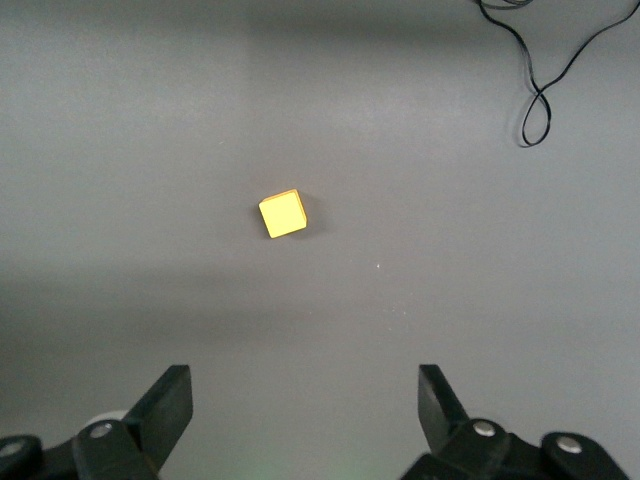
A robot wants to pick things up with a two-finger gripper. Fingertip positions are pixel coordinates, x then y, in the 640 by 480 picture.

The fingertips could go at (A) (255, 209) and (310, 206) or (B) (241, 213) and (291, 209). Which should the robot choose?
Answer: A

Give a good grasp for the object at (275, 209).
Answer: [[260, 220], [308, 204]]

